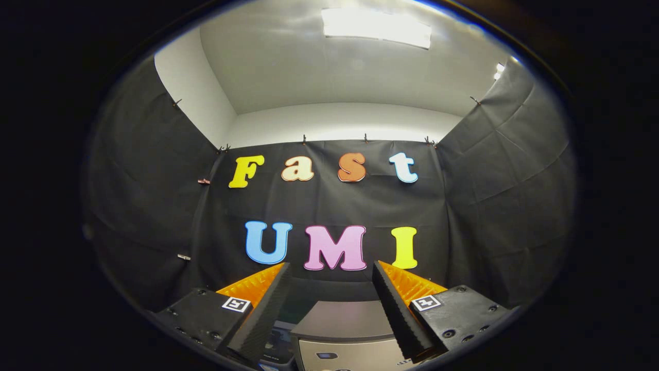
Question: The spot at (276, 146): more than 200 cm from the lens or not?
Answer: Nope

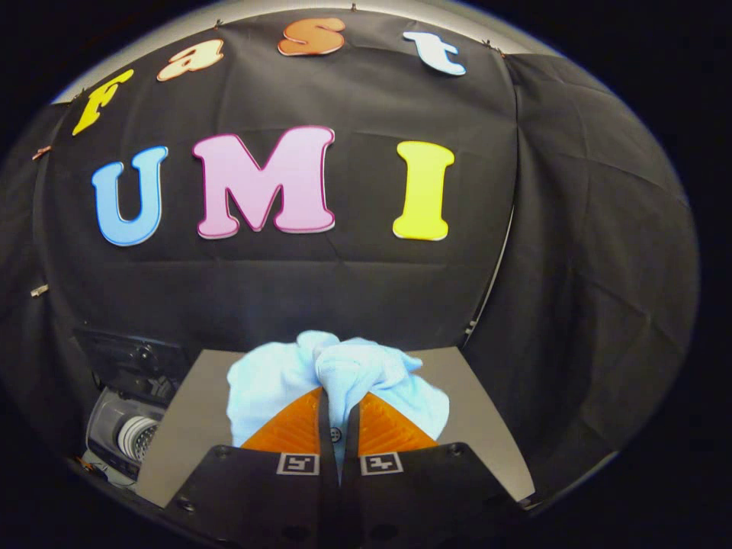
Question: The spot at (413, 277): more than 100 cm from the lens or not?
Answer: Nope

